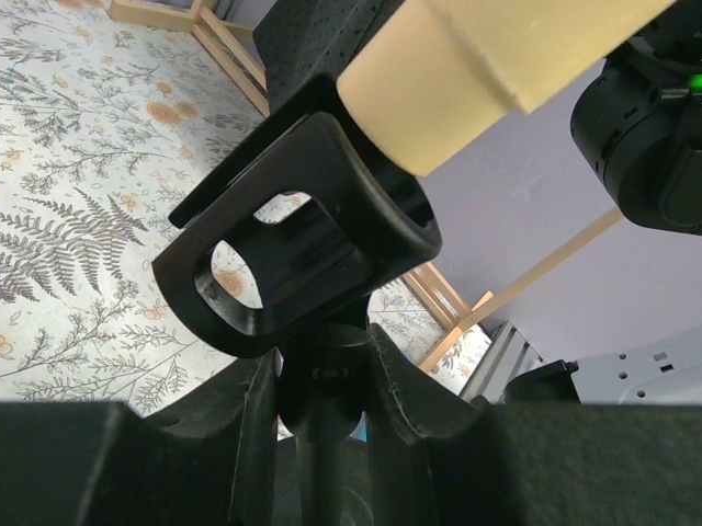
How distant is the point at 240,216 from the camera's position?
78 millimetres

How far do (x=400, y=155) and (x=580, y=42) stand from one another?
30 millimetres

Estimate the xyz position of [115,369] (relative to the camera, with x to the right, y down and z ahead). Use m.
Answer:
(-0.167, 0.076, 0.327)

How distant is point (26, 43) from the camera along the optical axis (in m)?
0.473

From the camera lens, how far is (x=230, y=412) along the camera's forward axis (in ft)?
0.247

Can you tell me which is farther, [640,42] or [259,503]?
[640,42]

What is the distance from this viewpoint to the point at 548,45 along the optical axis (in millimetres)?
67

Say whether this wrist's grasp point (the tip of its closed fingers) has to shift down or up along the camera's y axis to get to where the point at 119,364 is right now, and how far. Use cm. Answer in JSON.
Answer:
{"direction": "down", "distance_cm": 5.3}

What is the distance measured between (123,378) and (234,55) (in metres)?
0.543

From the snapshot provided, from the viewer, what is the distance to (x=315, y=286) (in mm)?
84

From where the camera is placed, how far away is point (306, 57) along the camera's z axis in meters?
0.588

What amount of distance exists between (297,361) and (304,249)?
0.035m

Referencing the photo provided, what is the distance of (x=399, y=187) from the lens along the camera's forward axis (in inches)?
3.39

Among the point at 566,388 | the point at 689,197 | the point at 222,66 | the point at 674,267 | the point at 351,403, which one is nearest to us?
the point at 351,403

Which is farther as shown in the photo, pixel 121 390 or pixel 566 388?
pixel 566 388

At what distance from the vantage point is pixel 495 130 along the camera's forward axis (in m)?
0.646

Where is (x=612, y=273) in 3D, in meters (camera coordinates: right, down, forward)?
(0.355, 0.014, 0.651)

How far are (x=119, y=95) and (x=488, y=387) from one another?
21.93 inches

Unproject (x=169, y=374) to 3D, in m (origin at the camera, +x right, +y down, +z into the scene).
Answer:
(-0.137, 0.084, 0.349)

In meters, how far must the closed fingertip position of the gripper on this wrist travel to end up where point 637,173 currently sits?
0.157

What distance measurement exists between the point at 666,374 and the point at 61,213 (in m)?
0.487

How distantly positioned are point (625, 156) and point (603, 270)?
501 mm

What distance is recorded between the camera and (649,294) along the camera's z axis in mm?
637

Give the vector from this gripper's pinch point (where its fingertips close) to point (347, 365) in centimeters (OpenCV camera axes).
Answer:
(0.7, 0.4, -3.7)

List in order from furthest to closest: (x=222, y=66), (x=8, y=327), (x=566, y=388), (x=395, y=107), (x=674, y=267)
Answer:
(x=222, y=66) > (x=674, y=267) > (x=566, y=388) > (x=8, y=327) > (x=395, y=107)

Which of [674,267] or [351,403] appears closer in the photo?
[351,403]

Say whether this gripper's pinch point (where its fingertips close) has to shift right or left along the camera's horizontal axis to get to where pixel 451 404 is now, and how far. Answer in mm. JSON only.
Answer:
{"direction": "right", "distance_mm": 25}
